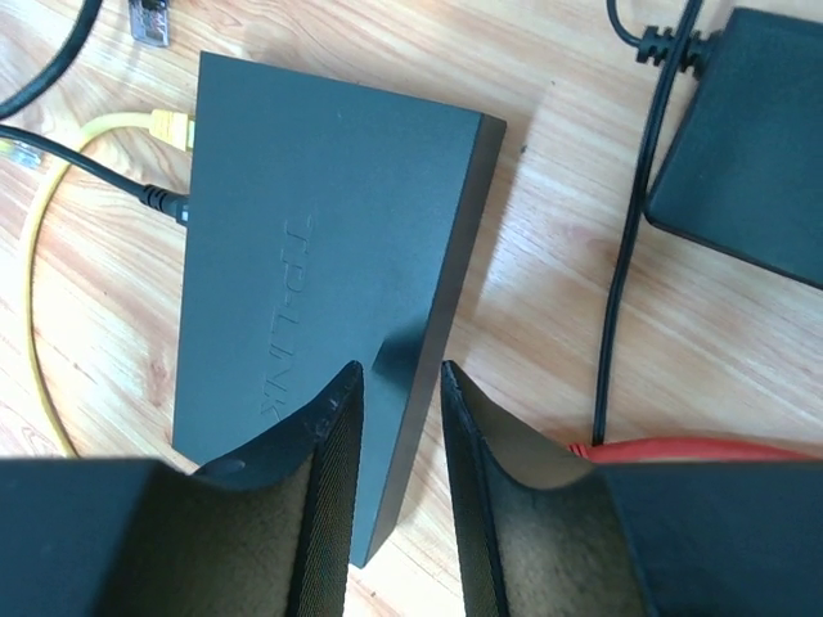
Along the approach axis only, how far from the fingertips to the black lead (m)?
0.077
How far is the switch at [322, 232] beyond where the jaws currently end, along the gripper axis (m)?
0.035
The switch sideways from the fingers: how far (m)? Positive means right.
-0.025
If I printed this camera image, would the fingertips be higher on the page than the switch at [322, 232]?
no
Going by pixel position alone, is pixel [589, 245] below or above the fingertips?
above
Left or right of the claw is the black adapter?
right
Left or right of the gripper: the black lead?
left
